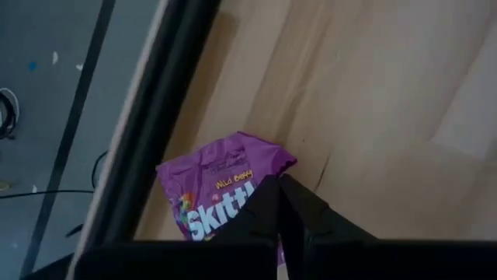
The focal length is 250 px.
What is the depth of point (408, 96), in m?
0.118
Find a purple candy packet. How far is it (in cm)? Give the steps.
Pixel: (211, 178)
Endpoints: (171, 207), (292, 155)
Size in pixels = √((292 − 171)² + (207 − 155)²) = 132 px
Actual size ≈ 7.0 cm
Distance = focal length × actual size ÷ size in pixels = 250 × 7.0 ÷ 132 = 13.3 cm
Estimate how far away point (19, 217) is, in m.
1.469
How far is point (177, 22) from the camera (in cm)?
13.3
